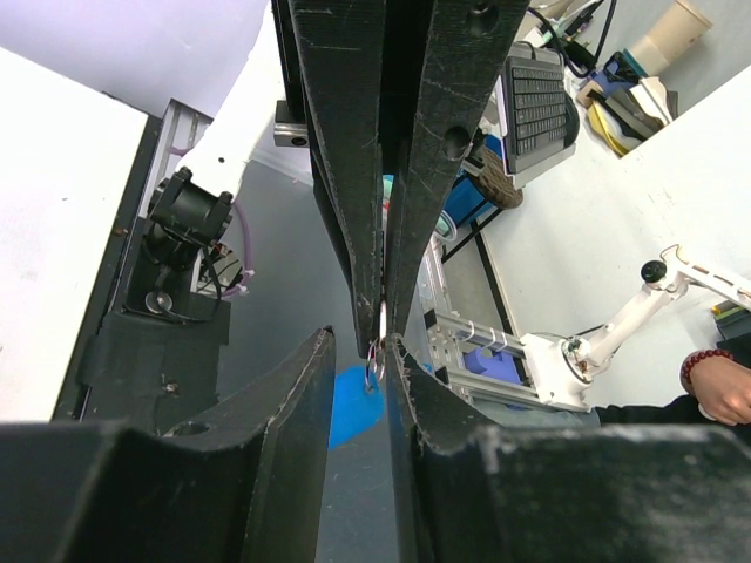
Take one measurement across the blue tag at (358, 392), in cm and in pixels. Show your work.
Real span: about 2.4 cm
Endpoints: (355, 435), (361, 368)
Span in the image = sqrt((361 - 355)^2 + (435 - 368)^2) = 67 px
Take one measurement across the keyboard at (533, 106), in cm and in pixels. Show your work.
Real span: about 14.4 cm
Endpoints: (532, 59), (536, 162)
Span in the image = sqrt((536 - 532)^2 + (162 - 59)^2) = 103 px
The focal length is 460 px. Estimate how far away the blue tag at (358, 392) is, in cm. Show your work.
Distance from the camera = focal length * real span / span in the image = 460 * 2.4 / 67 = 16.5 cm
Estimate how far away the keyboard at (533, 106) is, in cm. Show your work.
Distance from the camera = focal length * real span / span in the image = 460 * 14.4 / 103 = 64.3 cm
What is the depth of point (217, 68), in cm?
70.5
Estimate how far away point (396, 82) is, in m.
0.130
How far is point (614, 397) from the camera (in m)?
2.108
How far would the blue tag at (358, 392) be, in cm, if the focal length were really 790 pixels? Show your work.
Distance from the camera = focal length * real span / span in the image = 790 * 2.4 / 67 = 28.3 cm
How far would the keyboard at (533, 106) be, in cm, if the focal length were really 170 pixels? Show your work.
Distance from the camera = focal length * real span / span in the image = 170 * 14.4 / 103 = 23.8 cm
